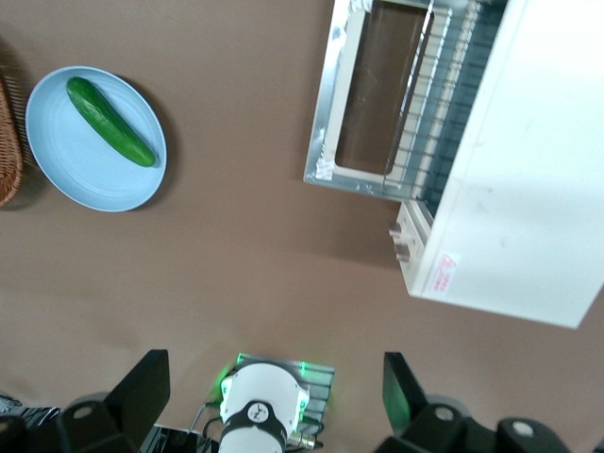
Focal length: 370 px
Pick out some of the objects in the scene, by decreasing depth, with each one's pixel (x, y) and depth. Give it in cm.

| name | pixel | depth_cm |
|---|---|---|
| light blue plate | [73, 157] | 59.7 |
| brown wicker basket | [10, 155] | 58.6 |
| green cucumber | [87, 99] | 52.7 |
| white toaster oven | [483, 119] | 34.0 |

